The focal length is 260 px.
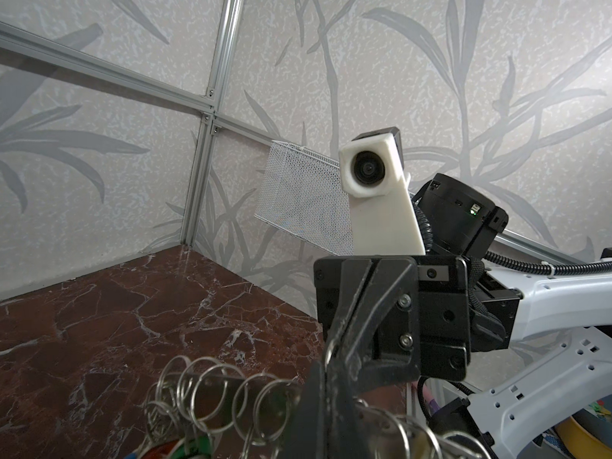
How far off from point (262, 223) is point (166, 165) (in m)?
0.283

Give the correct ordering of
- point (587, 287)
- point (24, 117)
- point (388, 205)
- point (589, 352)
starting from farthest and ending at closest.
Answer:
1. point (24, 117)
2. point (589, 352)
3. point (587, 287)
4. point (388, 205)

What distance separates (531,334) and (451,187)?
0.566ft

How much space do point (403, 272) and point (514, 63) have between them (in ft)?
2.014

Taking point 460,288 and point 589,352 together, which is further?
point 589,352

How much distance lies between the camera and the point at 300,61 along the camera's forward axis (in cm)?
65.2

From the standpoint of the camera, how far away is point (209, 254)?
2.830 feet

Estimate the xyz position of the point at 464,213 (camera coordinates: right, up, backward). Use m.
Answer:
(0.134, 0.013, -0.207)

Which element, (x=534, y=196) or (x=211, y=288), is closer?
(x=534, y=196)

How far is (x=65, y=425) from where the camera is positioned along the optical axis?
0.347 metres

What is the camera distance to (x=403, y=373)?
13.7 centimetres

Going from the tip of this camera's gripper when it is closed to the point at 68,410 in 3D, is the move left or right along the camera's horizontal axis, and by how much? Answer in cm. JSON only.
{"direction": "left", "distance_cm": 31.3}

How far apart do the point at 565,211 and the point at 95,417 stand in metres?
0.874

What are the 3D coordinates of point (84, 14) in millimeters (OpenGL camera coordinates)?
(-364, 333, -457)

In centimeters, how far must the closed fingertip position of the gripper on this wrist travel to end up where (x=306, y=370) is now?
48.8

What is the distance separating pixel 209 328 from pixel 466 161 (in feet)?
2.139

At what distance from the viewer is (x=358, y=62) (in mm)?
603

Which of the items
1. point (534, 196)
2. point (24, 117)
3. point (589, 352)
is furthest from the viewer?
point (534, 196)

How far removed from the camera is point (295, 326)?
63.8 centimetres

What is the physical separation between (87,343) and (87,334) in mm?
20

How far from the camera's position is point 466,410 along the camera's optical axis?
0.349 m

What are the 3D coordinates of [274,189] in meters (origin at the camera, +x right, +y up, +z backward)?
(-0.079, 0.098, -0.686)

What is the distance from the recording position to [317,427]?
65 mm

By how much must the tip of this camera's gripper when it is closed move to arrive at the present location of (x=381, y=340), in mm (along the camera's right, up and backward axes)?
(38, -11, -56)

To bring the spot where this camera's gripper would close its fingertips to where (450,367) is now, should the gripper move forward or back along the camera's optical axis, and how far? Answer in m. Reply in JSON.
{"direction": "forward", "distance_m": 0.051}

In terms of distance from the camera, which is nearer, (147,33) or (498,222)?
(498,222)

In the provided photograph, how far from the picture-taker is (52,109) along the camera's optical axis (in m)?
0.473
